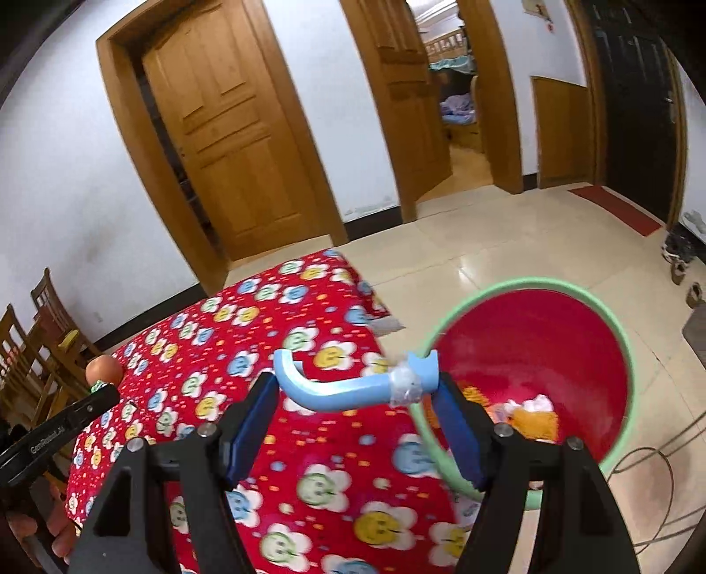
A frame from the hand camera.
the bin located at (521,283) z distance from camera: 10.6 inches.
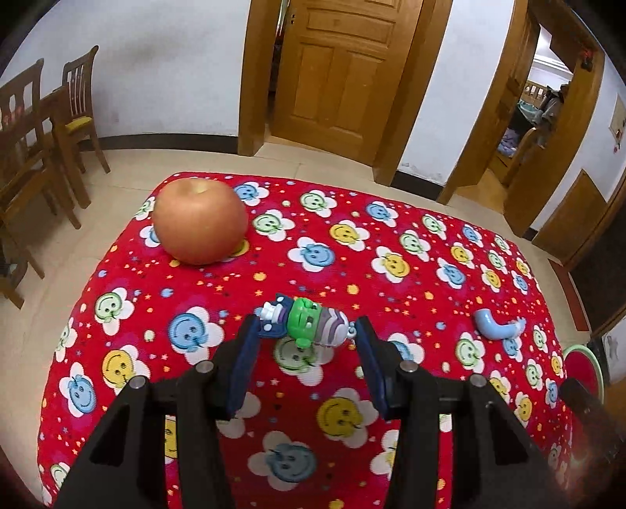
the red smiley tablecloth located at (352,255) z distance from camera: 8.3 inches.
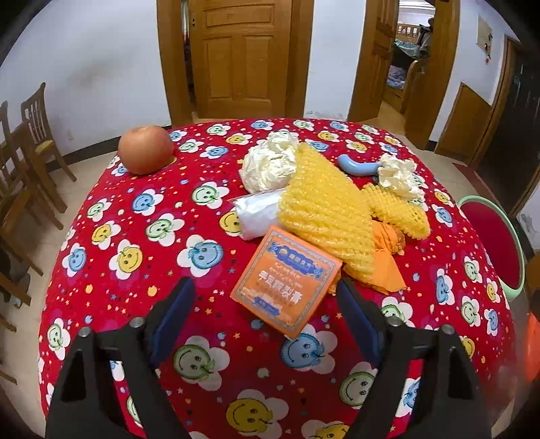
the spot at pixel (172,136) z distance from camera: 11.8 inches.
